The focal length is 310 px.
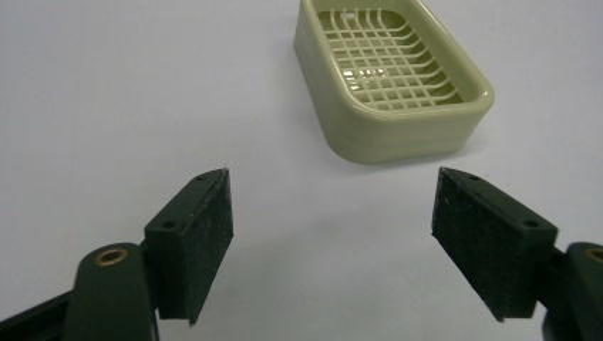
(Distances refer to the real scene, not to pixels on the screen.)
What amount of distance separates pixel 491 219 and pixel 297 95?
5.33 inches

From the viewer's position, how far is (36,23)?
0.202m

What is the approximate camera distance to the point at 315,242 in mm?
135

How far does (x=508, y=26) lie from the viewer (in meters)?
0.266

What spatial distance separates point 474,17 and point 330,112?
0.203m

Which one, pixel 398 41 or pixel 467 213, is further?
pixel 398 41

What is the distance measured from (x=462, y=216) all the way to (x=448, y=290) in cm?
5.9

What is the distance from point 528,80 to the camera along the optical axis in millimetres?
223

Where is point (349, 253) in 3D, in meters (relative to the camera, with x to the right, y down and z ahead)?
(0.020, 0.036, 0.133)

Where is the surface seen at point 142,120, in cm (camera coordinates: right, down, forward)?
(-8.5, -2.7, 16.4)

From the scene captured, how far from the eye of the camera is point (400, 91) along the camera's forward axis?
17.5 centimetres

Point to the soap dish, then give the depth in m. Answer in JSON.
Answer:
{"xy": [391, 78], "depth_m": 0.180}

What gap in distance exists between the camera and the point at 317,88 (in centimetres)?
17.5

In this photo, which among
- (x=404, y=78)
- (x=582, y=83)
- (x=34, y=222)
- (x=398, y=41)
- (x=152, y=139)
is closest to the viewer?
(x=34, y=222)

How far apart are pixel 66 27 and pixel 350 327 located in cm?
24.8

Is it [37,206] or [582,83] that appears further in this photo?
[582,83]

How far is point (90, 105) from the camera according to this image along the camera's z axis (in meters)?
0.166

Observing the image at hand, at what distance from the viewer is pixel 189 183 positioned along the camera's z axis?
8.8cm
